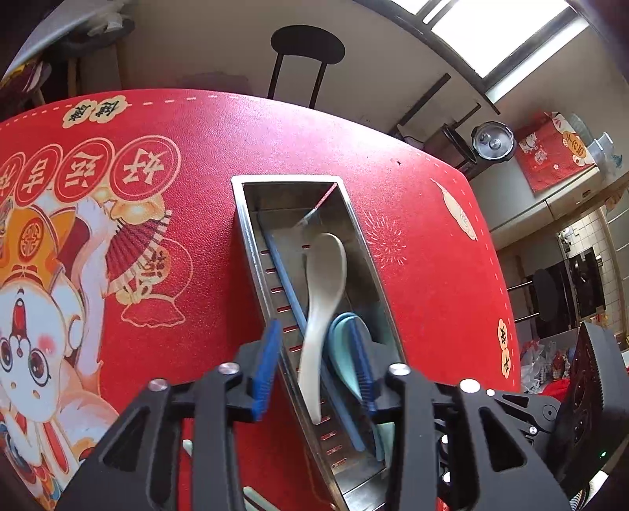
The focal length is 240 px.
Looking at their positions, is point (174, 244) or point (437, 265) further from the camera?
point (437, 265)

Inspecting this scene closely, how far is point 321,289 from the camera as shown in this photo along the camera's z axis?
0.190 meters

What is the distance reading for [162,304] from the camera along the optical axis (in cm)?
14.5

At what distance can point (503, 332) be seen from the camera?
0.330 m

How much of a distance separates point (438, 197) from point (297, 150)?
0.254 meters

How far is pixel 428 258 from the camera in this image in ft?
0.939

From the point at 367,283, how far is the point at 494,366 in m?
0.316

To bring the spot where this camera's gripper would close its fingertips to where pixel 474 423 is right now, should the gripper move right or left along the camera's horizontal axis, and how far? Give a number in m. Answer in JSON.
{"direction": "right", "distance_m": 0.047}

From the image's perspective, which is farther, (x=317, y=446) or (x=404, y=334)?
(x=404, y=334)

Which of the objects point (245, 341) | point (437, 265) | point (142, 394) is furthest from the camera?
point (437, 265)

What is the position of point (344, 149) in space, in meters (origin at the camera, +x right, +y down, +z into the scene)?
(0.042, -0.147, 0.291)

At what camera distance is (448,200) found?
375mm

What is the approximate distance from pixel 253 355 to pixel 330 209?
15.0 centimetres

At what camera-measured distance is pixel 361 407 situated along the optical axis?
0.568ft

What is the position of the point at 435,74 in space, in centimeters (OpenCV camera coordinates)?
(59.7, -90.8, 79.5)

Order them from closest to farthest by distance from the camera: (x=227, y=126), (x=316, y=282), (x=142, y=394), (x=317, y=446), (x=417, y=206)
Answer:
(x=142, y=394) → (x=317, y=446) → (x=316, y=282) → (x=227, y=126) → (x=417, y=206)

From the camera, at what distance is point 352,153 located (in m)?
0.296

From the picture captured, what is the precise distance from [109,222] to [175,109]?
155mm

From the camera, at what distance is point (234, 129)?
0.743 ft

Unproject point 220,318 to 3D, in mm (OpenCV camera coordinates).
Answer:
(-65, 40, 160)

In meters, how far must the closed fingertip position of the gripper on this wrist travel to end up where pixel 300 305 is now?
0.060

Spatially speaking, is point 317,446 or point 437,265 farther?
point 437,265

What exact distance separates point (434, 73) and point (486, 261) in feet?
3.397

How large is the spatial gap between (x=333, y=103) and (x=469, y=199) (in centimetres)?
86.5

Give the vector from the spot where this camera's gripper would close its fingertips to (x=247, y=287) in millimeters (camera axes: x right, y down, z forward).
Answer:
(-49, -15, 47)

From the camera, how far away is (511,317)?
0.363 metres

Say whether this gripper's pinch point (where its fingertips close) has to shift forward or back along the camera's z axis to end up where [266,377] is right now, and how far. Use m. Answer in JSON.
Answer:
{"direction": "back", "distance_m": 0.050}
